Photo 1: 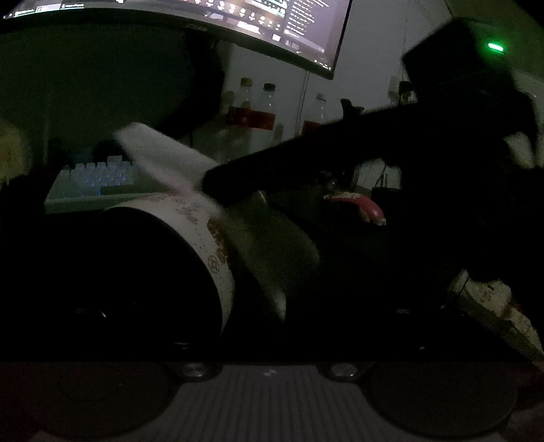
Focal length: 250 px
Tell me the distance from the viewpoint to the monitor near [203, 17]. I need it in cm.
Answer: 24.0
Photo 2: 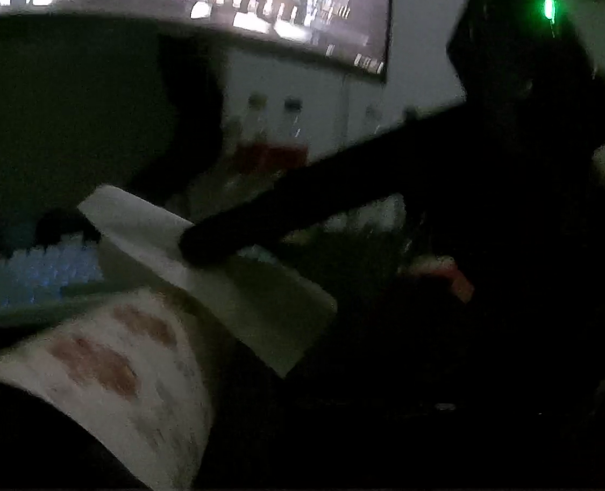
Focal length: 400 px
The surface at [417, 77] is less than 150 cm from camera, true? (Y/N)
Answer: Y
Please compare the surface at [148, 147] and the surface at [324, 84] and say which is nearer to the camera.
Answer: surface at [148, 147]
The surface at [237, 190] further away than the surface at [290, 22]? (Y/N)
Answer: Y
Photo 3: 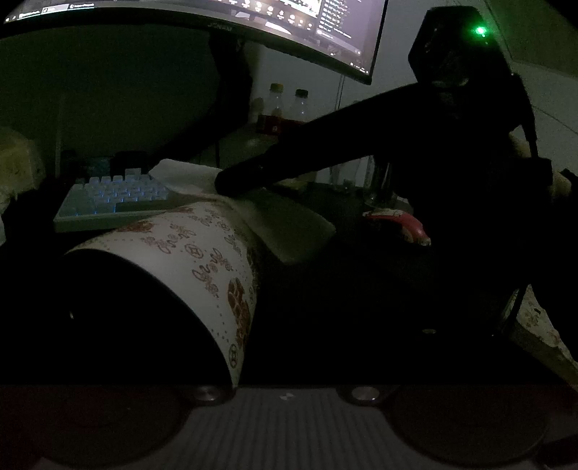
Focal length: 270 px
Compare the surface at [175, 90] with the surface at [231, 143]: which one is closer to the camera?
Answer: surface at [175, 90]
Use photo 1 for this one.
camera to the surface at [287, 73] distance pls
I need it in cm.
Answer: 56.0
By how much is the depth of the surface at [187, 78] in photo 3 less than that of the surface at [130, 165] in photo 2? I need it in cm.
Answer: 19.5
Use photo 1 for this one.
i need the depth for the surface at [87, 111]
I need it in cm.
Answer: 34.8
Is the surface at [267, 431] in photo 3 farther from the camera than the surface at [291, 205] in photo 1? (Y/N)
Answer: N
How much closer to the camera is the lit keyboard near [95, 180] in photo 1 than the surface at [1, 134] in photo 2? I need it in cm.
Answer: 20.7
